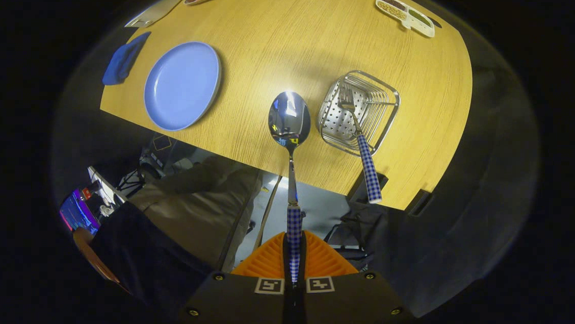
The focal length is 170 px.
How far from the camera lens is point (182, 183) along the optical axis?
443mm

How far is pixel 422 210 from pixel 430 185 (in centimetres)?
7.5

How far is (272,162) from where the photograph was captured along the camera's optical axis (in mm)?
307

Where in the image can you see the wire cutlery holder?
[358,113]

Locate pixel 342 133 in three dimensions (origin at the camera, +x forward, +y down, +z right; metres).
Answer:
(0.269, -0.055, 0.092)

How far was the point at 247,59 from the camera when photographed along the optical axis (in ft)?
0.779

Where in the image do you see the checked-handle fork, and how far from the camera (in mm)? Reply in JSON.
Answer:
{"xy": [361, 146], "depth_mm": 189}

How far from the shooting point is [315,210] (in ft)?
3.921

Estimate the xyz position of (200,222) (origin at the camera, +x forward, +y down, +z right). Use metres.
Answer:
(0.298, 0.144, -0.186)

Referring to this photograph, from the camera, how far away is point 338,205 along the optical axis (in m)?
1.168

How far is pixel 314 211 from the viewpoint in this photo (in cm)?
119.8

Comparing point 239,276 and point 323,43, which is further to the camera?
point 323,43

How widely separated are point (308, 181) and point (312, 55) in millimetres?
267

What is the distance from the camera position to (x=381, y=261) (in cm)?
60.9

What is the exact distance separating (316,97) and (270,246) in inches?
9.97

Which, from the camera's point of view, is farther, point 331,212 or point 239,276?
point 331,212

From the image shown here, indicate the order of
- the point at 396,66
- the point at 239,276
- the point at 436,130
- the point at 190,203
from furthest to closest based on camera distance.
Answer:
the point at 190,203 > the point at 436,130 > the point at 396,66 > the point at 239,276

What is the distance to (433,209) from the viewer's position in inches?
13.12

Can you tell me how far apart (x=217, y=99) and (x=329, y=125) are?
0.207 metres
